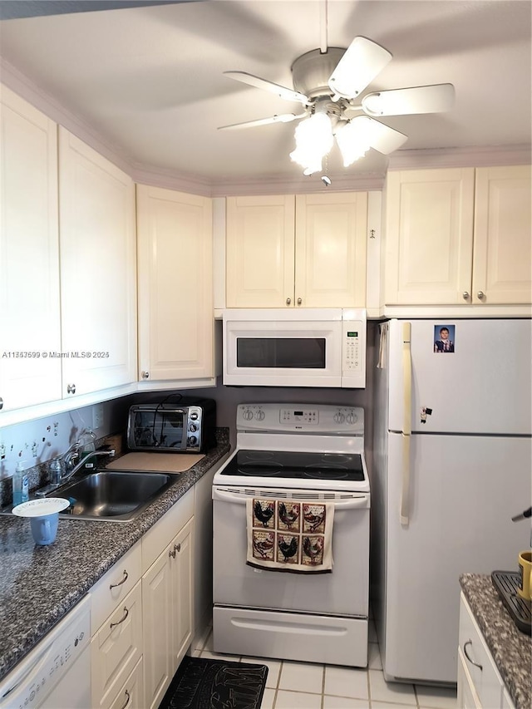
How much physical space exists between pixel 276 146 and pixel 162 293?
91 cm

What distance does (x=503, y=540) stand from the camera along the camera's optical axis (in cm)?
197

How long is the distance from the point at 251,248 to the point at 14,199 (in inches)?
51.2

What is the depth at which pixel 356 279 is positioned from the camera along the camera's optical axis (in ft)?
7.73

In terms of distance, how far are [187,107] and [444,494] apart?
192 cm

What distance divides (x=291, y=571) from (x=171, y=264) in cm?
163

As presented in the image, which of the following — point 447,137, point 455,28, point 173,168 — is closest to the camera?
point 455,28

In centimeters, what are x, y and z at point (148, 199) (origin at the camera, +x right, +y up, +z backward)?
(-60, 79, -225)

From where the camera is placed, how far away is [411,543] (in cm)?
200

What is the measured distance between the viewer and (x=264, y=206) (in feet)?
7.90

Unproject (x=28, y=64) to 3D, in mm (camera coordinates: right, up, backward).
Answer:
(-750, 916, -1400)

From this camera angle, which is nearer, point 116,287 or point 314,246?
point 116,287

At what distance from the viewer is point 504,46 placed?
130 centimetres

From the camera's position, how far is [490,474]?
1.96 metres

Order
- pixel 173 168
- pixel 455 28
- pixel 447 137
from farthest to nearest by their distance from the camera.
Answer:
pixel 173 168 → pixel 447 137 → pixel 455 28

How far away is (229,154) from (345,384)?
1265 mm

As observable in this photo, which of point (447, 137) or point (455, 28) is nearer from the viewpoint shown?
point (455, 28)

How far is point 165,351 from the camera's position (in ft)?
7.63

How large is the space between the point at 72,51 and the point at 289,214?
1.28 meters

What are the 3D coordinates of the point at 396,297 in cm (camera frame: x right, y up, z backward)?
(61, 26, -208)

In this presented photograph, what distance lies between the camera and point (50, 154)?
1499 millimetres

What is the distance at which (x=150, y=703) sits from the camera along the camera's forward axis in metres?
1.67
